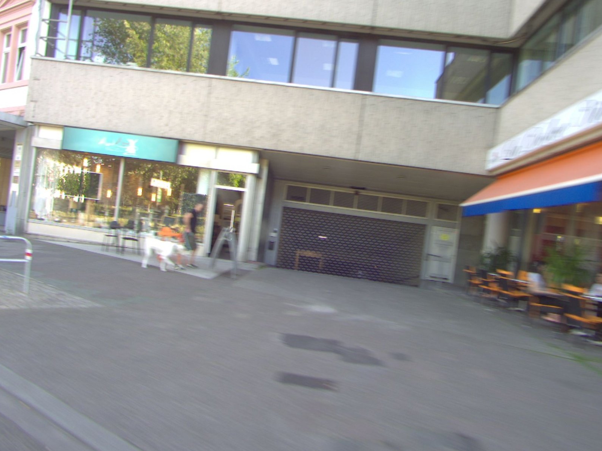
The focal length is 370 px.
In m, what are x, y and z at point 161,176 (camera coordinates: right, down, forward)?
(-6.15, -2.06, 16.46)

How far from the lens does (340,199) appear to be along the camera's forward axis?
14326 mm

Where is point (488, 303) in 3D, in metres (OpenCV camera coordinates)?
(4.87, 1.94, 9.52)

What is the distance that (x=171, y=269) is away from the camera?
925cm

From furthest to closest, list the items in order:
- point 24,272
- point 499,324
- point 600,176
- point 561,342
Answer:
point 24,272 > point 499,324 > point 561,342 > point 600,176

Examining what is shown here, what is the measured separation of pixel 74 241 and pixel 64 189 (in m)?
1.69

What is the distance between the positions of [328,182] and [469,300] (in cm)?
660

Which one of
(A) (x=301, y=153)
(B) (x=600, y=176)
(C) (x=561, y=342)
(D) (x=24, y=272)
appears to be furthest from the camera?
(A) (x=301, y=153)

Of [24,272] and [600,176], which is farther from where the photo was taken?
[24,272]

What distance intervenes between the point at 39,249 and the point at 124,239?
7.67 feet

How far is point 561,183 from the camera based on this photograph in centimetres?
632

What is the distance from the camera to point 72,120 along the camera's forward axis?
39.1 ft

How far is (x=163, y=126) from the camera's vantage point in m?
11.7

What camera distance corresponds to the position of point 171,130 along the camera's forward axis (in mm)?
11651

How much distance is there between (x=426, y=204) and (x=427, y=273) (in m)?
2.50

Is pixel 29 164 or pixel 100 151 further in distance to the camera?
pixel 29 164

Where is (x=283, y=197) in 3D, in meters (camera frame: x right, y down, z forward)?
(-0.68, -1.06, 14.51)

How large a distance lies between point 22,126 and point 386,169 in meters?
12.2

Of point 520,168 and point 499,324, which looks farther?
point 520,168

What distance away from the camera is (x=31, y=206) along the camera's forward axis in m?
12.5

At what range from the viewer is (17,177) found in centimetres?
1283

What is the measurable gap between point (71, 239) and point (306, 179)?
8195 mm

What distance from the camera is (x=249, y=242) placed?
41.3 ft
